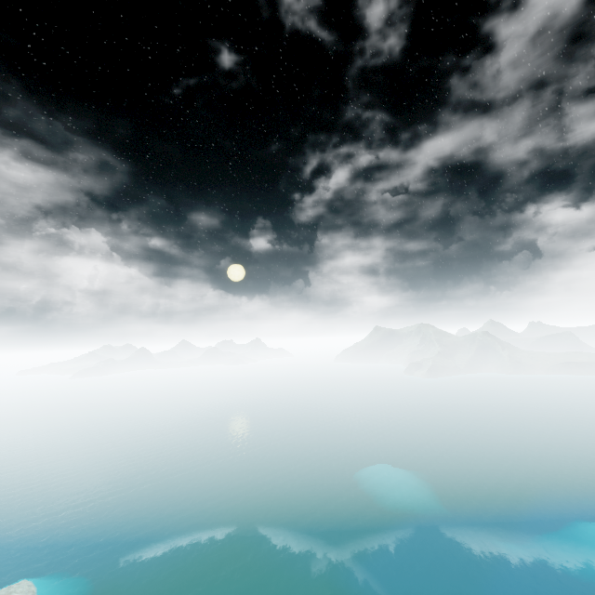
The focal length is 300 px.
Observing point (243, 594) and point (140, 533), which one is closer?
point (243, 594)

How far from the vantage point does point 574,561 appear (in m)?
53.5

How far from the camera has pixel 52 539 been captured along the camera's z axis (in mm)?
77250

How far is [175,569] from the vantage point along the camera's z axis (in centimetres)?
6425

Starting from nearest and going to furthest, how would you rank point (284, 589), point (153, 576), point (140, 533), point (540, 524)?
1. point (284, 589)
2. point (153, 576)
3. point (540, 524)
4. point (140, 533)

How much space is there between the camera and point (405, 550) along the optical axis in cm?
6556

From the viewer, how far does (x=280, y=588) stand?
5716 centimetres

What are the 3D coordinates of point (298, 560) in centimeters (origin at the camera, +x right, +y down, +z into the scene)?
(31, 5777, 6544)

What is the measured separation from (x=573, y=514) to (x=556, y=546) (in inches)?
724

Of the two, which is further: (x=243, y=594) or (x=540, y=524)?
(x=540, y=524)

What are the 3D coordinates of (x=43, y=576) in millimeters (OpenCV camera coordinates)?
(-47462, 52147, 55531)

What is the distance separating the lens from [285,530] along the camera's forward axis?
252 feet

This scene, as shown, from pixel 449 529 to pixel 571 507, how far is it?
32.6 metres

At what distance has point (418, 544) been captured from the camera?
6625 cm

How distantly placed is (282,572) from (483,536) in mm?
43028

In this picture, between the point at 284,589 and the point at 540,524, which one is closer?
the point at 284,589

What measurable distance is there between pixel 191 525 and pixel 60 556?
29.1 meters

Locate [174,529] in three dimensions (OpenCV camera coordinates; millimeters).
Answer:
(-31469, 59256, 76000)

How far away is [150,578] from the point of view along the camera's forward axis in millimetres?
60781

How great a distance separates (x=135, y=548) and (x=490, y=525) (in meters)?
83.4

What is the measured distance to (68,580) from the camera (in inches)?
2147

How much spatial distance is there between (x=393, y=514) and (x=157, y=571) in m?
54.2

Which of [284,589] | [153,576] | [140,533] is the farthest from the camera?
[140,533]
